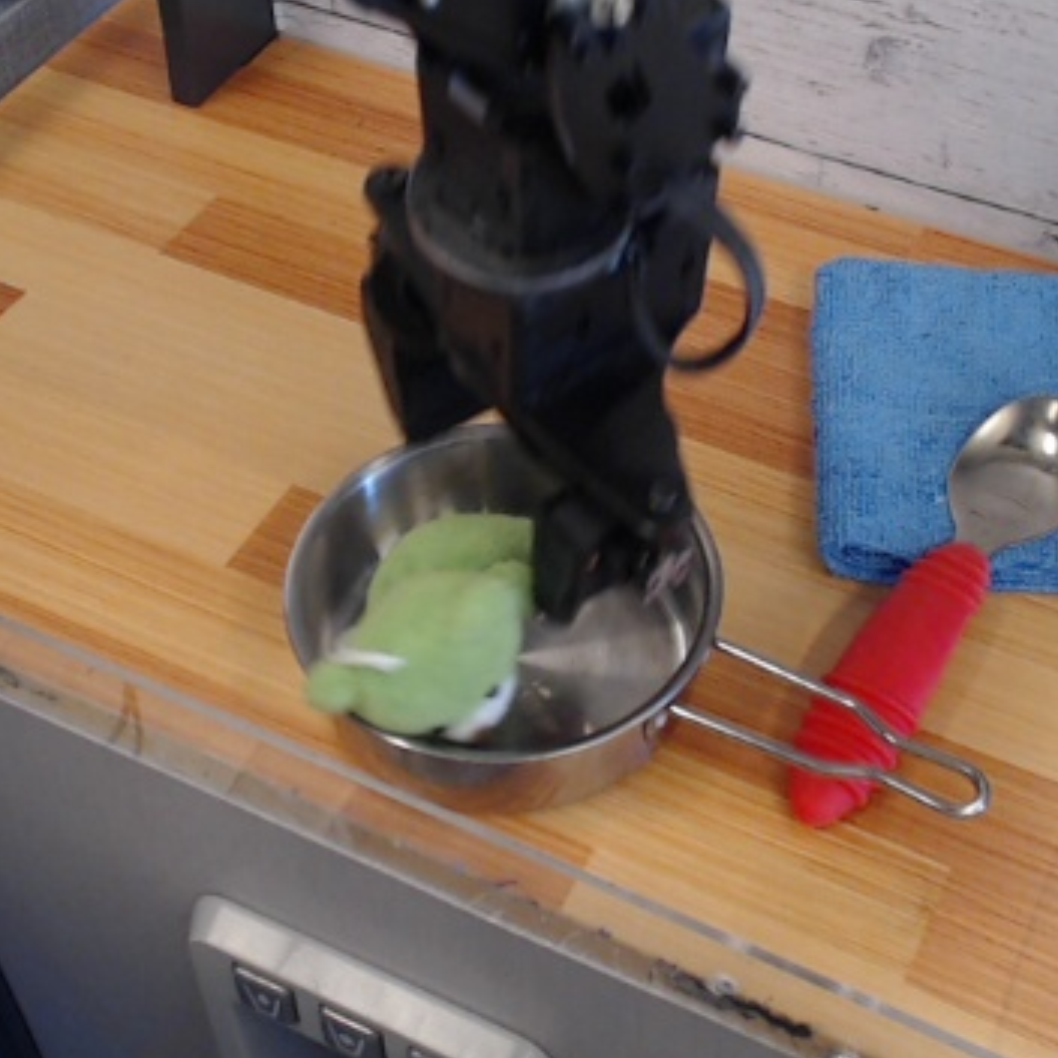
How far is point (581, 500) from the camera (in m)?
0.35
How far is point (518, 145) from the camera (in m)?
0.28
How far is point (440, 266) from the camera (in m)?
0.31
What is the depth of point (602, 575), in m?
0.36
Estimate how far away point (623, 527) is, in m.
0.35
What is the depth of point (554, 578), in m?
0.37
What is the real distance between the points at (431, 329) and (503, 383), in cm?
5.2
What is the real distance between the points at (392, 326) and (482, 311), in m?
0.05
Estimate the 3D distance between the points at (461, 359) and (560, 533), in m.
0.04
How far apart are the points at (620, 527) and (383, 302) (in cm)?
7.2
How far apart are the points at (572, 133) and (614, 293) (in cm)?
6.9
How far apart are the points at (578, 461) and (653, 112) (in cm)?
8.1
